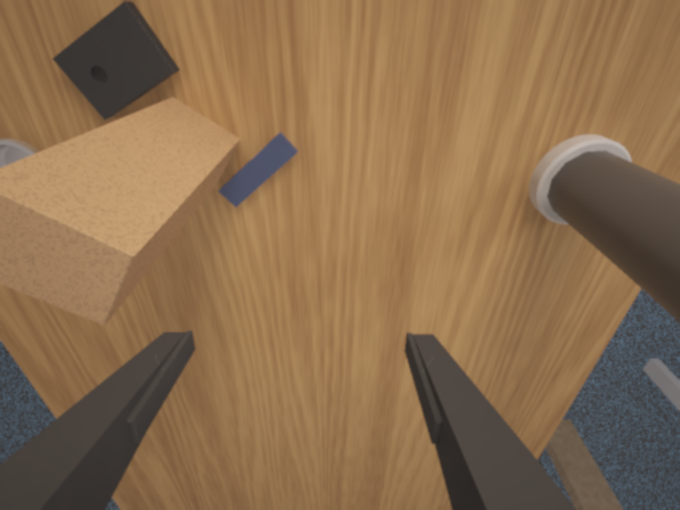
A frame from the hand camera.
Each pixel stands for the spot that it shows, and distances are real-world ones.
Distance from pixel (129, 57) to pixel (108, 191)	17.9cm
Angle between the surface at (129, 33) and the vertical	90°
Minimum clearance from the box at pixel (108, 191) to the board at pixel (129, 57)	1.4cm
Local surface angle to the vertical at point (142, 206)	0°
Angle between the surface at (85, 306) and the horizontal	0°
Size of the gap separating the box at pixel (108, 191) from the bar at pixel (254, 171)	0.6cm
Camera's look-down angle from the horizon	57°
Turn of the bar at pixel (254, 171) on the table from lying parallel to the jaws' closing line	41°
